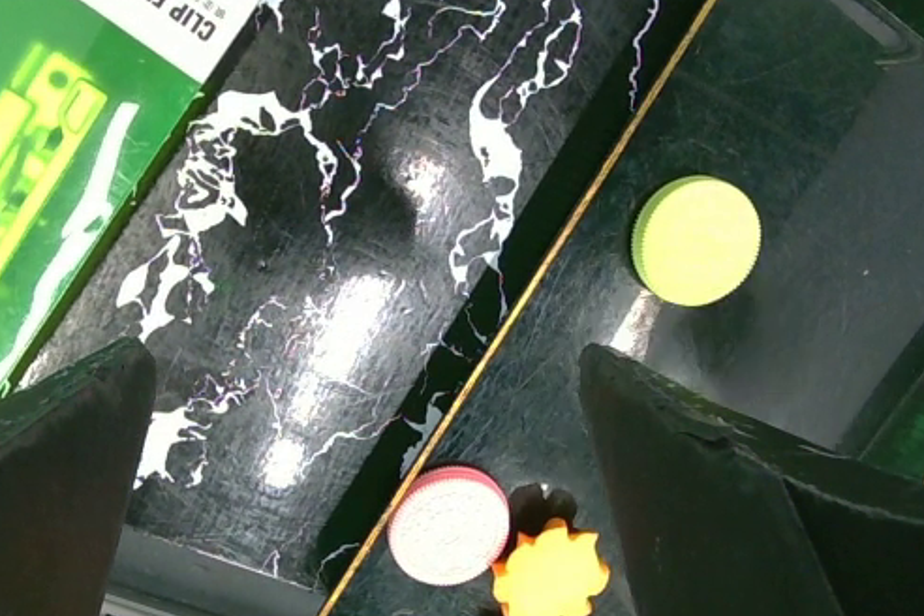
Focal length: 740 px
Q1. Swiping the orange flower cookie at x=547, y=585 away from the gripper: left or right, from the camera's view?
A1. right

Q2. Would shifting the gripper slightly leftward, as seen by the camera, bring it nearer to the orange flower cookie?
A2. no

